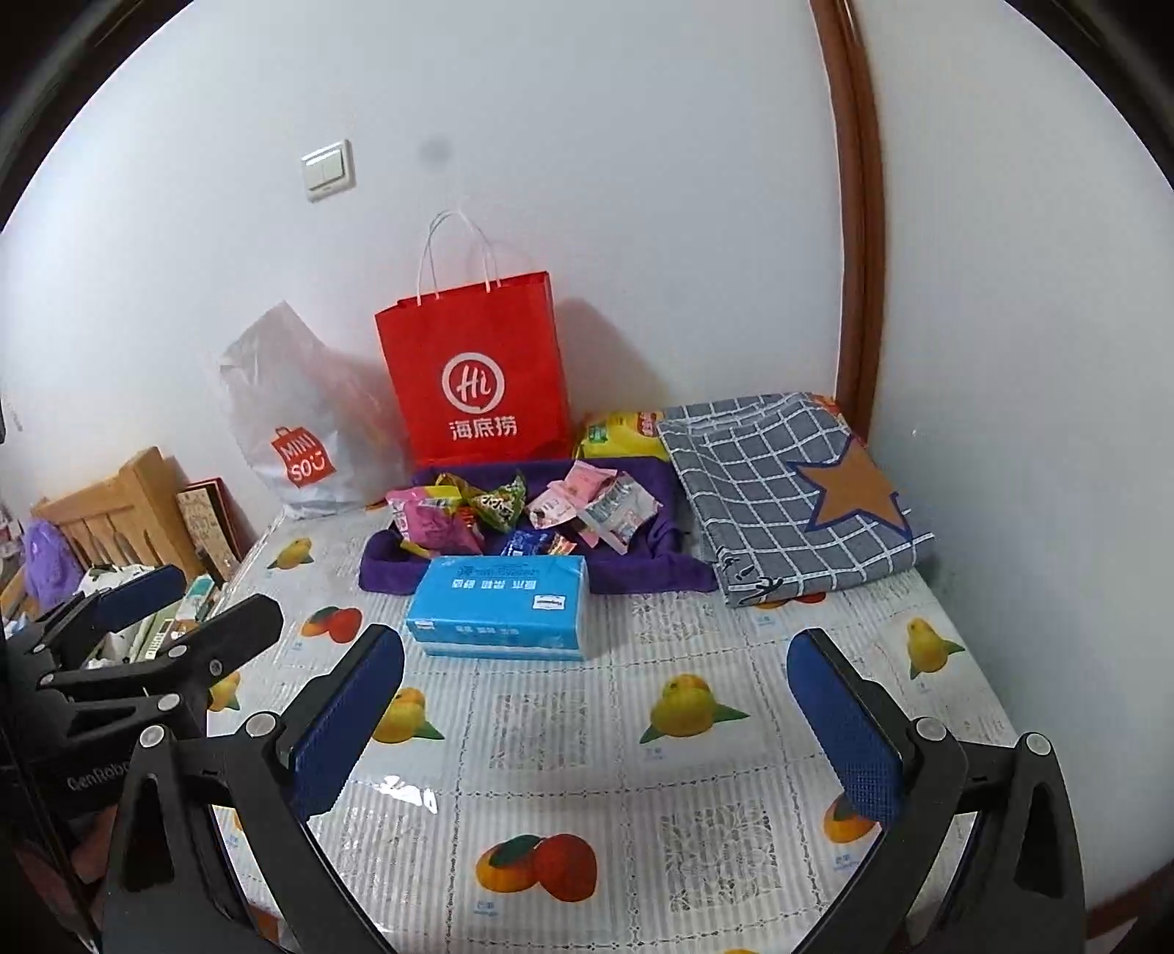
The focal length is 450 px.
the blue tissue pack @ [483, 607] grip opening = 93 millimeters.
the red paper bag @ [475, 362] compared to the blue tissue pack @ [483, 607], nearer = The blue tissue pack.
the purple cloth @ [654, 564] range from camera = 427 millimeters.
